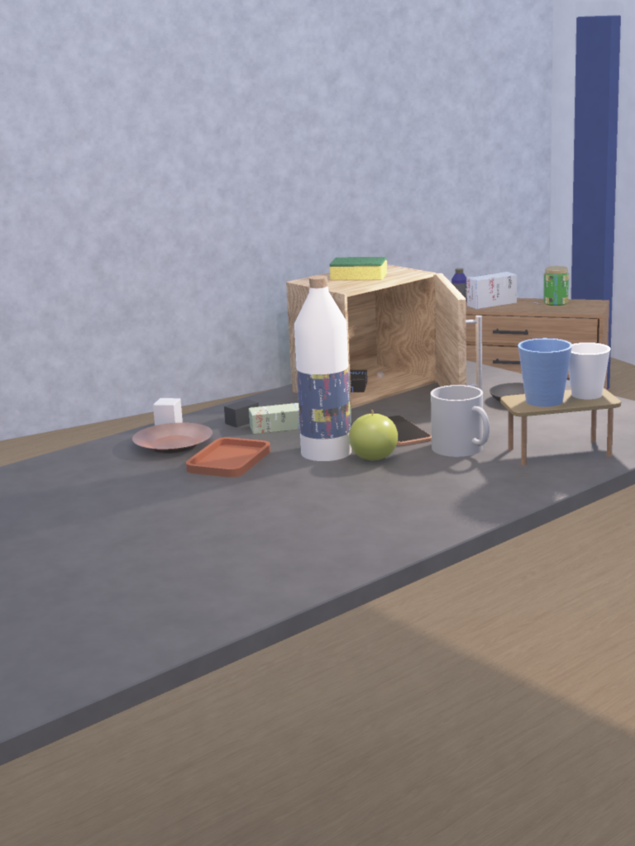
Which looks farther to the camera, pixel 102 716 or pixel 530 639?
pixel 530 639

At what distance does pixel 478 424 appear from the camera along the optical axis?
210.0 cm

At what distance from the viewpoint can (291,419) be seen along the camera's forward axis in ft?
7.446

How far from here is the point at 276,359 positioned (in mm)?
5308

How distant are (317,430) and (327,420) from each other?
0.082 ft

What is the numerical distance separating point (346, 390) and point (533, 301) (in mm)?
2372

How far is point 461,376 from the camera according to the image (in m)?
2.274

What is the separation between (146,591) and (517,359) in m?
2.754

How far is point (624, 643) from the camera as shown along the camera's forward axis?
3.104m

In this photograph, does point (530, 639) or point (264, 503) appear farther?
point (530, 639)

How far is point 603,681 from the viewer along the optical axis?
2.937 metres

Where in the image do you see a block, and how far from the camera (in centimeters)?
[239,412], 230.2 centimeters

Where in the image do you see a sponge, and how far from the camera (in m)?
(358, 268), 2.412 m

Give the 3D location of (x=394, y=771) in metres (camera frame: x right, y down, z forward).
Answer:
(0.165, 0.744, 2.630)

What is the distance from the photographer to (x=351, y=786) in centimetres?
258.7

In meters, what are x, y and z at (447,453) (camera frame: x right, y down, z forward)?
(0.223, 0.053, 2.107)

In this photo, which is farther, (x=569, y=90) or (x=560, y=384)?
(x=569, y=90)

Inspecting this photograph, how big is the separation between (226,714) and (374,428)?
1097mm

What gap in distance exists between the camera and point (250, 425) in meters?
2.289
